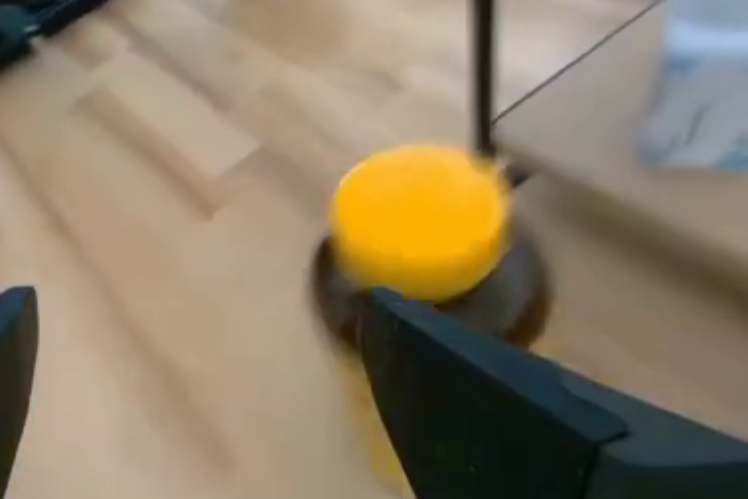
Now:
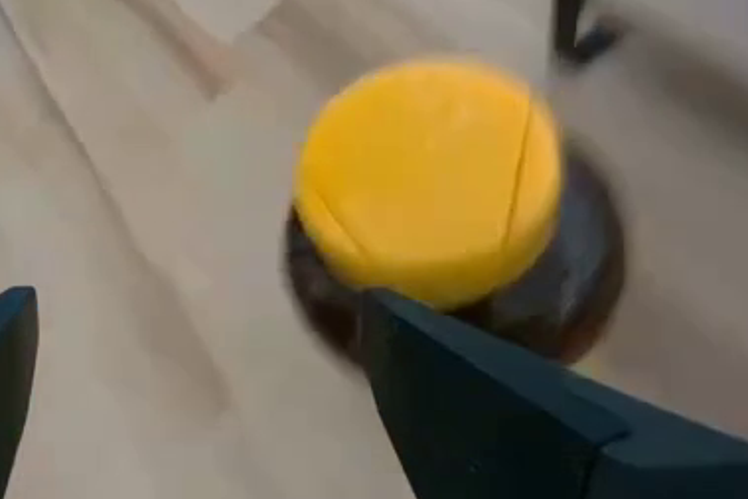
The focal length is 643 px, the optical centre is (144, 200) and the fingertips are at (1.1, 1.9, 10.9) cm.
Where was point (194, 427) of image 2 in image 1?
[199, 487]
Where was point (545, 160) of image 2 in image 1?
[496, 206]
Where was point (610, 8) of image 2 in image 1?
[515, 156]
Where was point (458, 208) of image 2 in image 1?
[447, 225]
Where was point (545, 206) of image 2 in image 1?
[495, 231]
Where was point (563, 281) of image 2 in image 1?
[505, 307]
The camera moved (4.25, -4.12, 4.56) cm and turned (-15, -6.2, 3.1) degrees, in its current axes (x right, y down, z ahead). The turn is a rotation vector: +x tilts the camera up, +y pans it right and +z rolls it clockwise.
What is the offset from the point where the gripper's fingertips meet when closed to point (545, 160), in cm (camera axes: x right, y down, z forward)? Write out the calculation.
Same point in image 1: (496, 206)
Lens distortion: small
With the camera's turn undone = (496, 206) rotated by (15, 6.2, -3.1) degrees = (604, 5)
Shift in y = 5 - 160 = -155 px
Pixels from centre = 5 - 200 = -195 px
Depth = (focal length × move down - pixels from centre × move ahead) / shift = (643 × (-4.12) - (-195) × 4.56) / (-155) = (-2649.16 - (-889.2)) / (-155) = -1759.96 / (-155) = 11.4 cm
Right of the camera = (x - centre x) × depth / focal length = (545 - 144) × 11.4 / 643 = 7.1 cm
Down from the camera = (y - centre y) × depth / focal length = (160 - 200) × 11.4 / 643 = -0.7 cm
From the fingertips = (right, down, depth) - fingertips = (7.1, -0.7, 11.4) - (1.1, 1.9, 10.9) = (6.0, -2.6, 0.5) cm
Between the fingers? no
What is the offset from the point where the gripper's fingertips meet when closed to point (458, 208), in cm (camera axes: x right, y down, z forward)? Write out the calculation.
Same point in image 1: (447, 225)
Lens distortion: small
With the camera's turn undone = (447, 225) rotated by (15, 6.2, -3.1) degrees = (544, 30)
Shift in y = 30 - 208 = -178 px
Pixels from centre = 30 - 200 = -170 px
Depth = (focal length × move down - pixels from centre × move ahead) / shift = (643 × (-4.12) - (-170) × 4.56) / (-178) = (-2649.16 - (-775.2)) / (-178) = -1873.96 / (-178) = 10.5 cm
Right of the camera = (x - centre x) × depth / focal length = (458 - 144) × 10.5 / 643 = 5.1 cm
Down from the camera = (y - centre y) × depth / focal length = (208 - 200) × 10.5 / 643 = 0.1 cm
From the fingertips = (right, down, depth) - fingertips = (5.1, 0.1, 10.5) - (1.1, 1.9, 10.9) = (4.0, -1.8, -0.4) cm
Between the fingers? maybe
